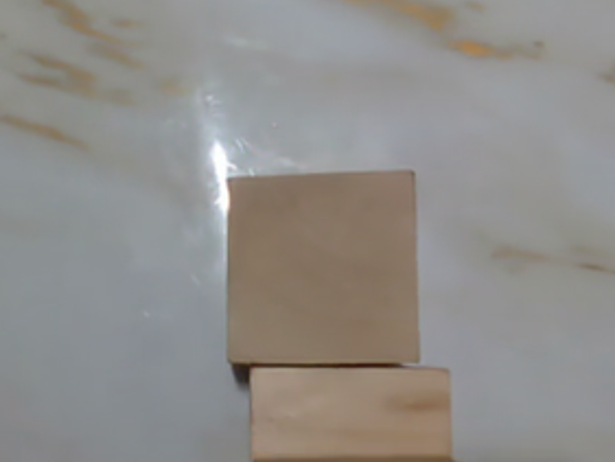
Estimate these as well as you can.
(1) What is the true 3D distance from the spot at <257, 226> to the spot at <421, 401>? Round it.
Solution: 6cm or so.
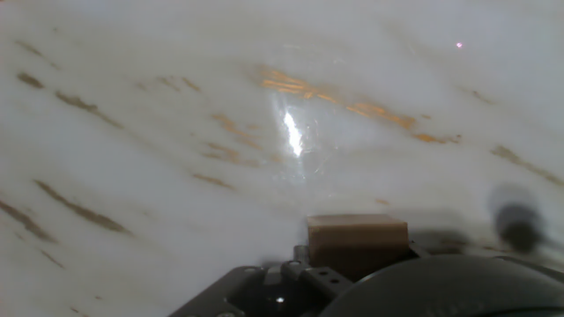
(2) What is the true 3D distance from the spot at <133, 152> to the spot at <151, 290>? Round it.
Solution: 9cm or so.
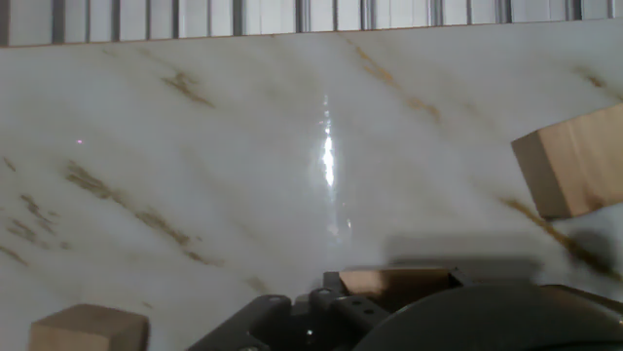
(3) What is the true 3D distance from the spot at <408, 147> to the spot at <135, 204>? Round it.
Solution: 19cm or so.
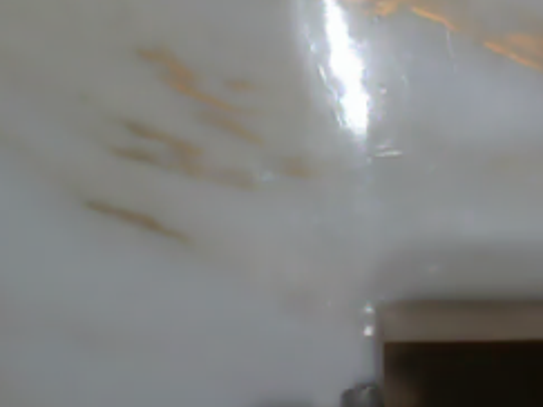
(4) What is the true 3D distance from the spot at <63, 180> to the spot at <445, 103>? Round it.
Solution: 10cm or so.
